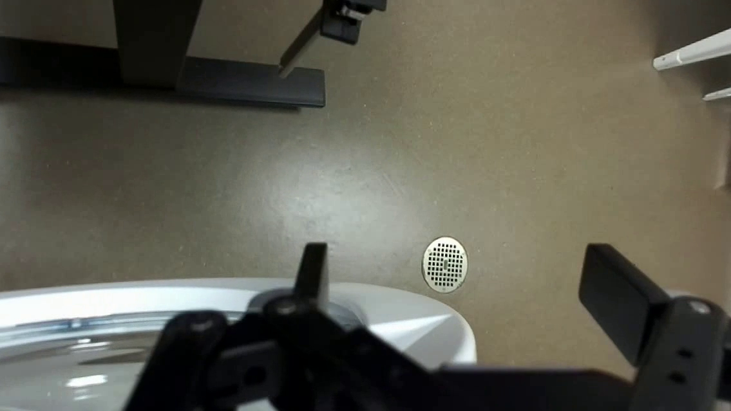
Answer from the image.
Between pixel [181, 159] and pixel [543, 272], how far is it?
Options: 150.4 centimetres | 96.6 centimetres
96.6 centimetres
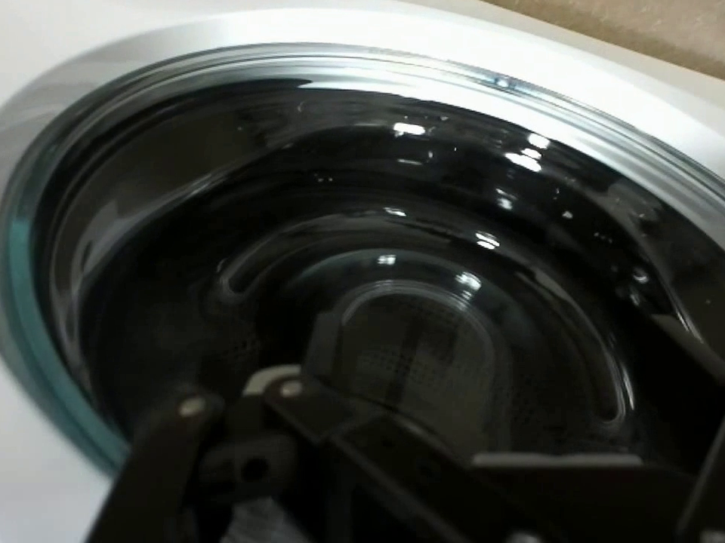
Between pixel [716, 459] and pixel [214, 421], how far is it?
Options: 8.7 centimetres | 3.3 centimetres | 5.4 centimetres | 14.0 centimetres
8.7 centimetres
